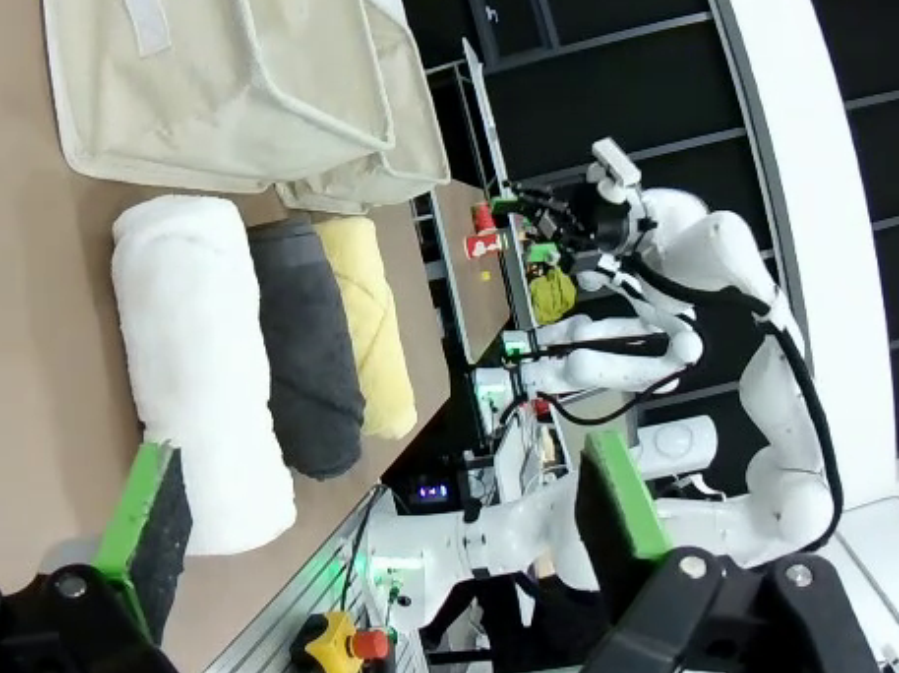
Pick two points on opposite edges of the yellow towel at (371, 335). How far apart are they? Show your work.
Real size: about 22.1 cm
Opposite edges: (344, 218), (395, 437)
Apparent size = sqrt((395 - 344)^2 + (437 - 218)^2) = 225 px
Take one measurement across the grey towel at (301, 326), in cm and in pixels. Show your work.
Real size: about 20.2 cm
Opposite edges: (281, 224), (331, 476)
Apparent size = sqrt((331 - 281)^2 + (476 - 224)^2) = 257 px
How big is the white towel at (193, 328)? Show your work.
Real size: about 20.8 cm
Opposite edges: (170, 195), (232, 552)
Apparent size = sqrt((232 - 170)^2 + (552 - 195)^2) = 362 px
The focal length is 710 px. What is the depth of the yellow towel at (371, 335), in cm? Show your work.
Distance from the camera = focal length * real size / apparent size = 710 * 22.1 / 225 = 69.7 cm
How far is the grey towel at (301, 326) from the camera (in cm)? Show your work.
Distance from the camera = focal length * real size / apparent size = 710 * 20.2 / 257 = 55.8 cm
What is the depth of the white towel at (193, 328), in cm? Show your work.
Distance from the camera = focal length * real size / apparent size = 710 * 20.8 / 362 = 40.8 cm
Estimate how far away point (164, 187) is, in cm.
50.0
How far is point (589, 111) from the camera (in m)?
3.894
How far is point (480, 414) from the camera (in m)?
2.133
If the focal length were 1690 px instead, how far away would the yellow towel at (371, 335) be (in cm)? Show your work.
Distance from the camera = focal length * real size / apparent size = 1690 * 22.1 / 225 = 166.0 cm
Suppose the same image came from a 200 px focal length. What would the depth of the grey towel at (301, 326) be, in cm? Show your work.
Distance from the camera = focal length * real size / apparent size = 200 * 20.2 / 257 = 15.7 cm
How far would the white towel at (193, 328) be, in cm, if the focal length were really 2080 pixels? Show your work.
Distance from the camera = focal length * real size / apparent size = 2080 * 20.8 / 362 = 119.5 cm
